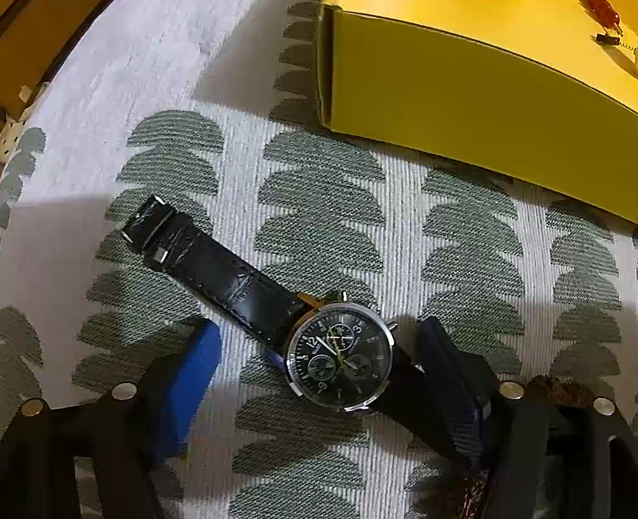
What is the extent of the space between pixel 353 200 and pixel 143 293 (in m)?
0.084

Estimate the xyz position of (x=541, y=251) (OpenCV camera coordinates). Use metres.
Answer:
(0.096, -0.002, 0.128)

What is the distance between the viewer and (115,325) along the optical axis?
108 millimetres

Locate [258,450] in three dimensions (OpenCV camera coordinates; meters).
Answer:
(-0.020, 0.066, 0.106)

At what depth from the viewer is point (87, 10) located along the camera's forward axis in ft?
1.845

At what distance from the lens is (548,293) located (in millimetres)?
124

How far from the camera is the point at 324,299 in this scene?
0.118 metres

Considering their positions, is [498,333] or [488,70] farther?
[498,333]

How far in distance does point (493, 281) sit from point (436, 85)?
0.254 ft

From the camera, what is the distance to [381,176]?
0.127m

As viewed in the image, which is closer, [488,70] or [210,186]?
[488,70]

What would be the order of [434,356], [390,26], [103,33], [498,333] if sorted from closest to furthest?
[390,26], [434,356], [498,333], [103,33]

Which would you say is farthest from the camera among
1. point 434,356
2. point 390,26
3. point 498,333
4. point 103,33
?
point 103,33

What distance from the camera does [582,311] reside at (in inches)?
4.79

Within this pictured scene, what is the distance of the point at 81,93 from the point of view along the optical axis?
0.471 ft

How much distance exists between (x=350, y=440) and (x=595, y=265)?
0.440 feet

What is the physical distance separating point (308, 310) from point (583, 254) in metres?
0.128

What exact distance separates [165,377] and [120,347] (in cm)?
3.9

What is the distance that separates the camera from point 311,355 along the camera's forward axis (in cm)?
11.1

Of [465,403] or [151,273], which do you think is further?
[151,273]

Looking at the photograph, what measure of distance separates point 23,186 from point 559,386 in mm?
271

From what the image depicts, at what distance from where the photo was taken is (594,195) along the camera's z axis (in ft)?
0.360

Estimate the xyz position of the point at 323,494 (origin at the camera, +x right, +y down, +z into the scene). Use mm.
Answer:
(2, 84, 103)
